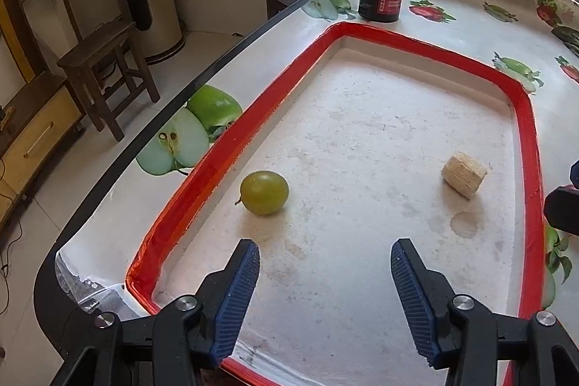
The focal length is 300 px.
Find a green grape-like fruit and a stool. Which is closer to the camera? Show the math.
Green grape-like fruit: pixel (263, 188), depth ≈ 16.3 cm
Stool: pixel (108, 37), depth ≈ 97.9 cm
Compare the depths: 16.3 < 97.9
Closer: green grape-like fruit
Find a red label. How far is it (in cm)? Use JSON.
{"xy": [391, 0], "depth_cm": 33.2}
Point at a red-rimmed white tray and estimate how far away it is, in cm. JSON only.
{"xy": [361, 121], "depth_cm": 23.1}
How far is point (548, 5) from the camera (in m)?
0.454
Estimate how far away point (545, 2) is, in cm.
45.2
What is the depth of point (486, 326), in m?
0.063
